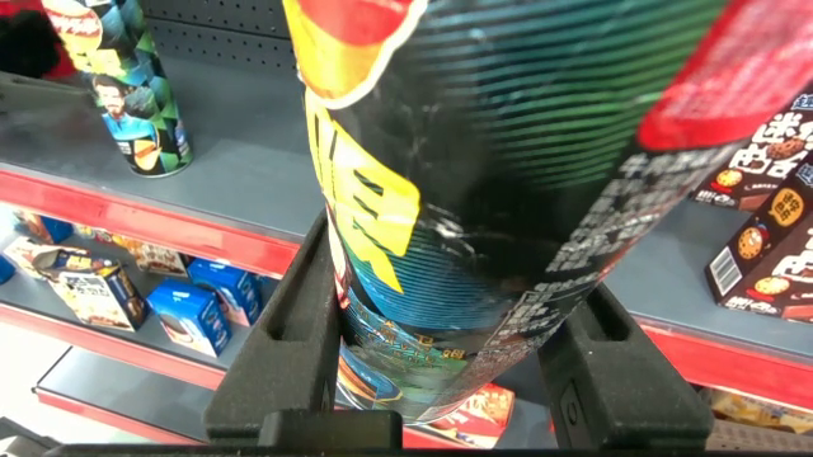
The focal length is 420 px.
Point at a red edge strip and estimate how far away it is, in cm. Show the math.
Position in the image: (120, 211)
Edges: (141, 238), (149, 208)
Apparent size = √((149 − 141)² + (238 − 208)²) = 31 px
Physical size ≈ 3.4 cm
Distance from the camera = focal length × physical size / apparent size = 420 × 3.4 / 31 = 46.1 cm
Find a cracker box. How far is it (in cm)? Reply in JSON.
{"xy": [184, 306], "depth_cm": 64.9}
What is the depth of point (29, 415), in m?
1.03
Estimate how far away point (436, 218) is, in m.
0.05
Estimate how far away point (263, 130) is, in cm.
52.3
